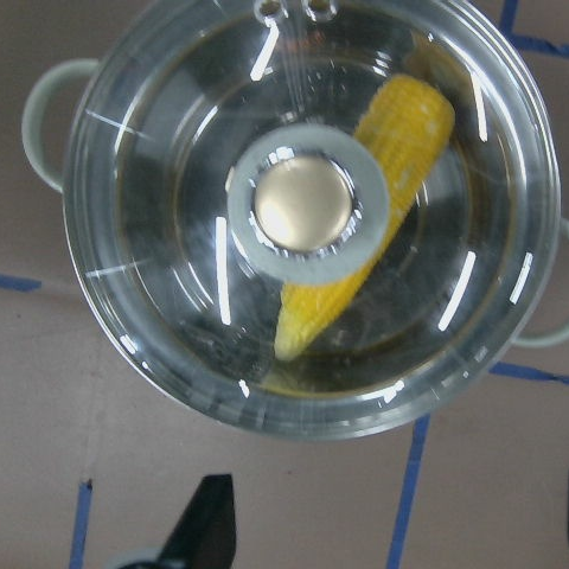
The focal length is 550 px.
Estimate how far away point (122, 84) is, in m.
0.269
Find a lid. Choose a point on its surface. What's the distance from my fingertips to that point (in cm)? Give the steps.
Where the fingertips would meet: pixel (398, 486), depth ~ 16.0 cm
Lid: pixel (313, 184), depth ~ 20.8 cm
Forward = object depth - fingertip depth = 20.8 - 16.0 = 4.8 cm
Right of the fingertips ~ -2.9 cm
Down from the fingertips ~ -9.7 cm
Straight-line distance = sqrt(forward**2 + right**2 + down**2) = sqrt(4.8**2 + (-2.9)**2 + (-9.7)**2) = 11.2 cm
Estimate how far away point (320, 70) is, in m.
0.330
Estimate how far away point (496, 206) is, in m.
0.309
